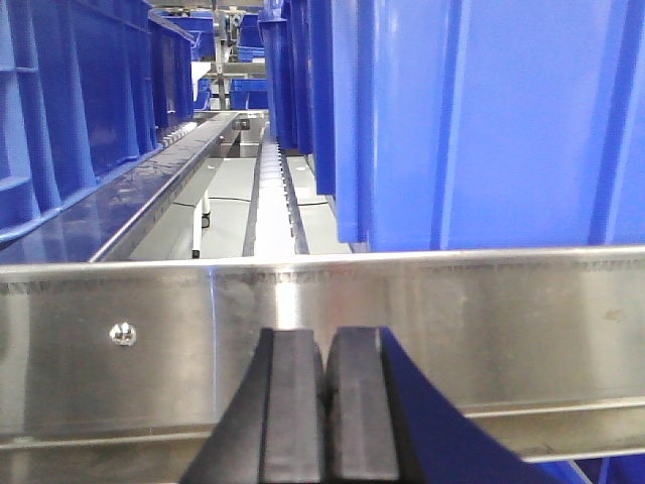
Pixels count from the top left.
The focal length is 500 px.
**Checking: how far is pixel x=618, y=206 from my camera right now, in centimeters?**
21.6 centimeters.

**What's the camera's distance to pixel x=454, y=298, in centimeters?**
21.9 centimeters.

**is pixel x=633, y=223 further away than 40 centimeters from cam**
No.

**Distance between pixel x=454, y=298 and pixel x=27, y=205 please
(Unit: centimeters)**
21.4 centimeters.

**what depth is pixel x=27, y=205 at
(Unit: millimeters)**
254 millimeters.

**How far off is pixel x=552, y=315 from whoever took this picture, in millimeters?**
218 millimeters.

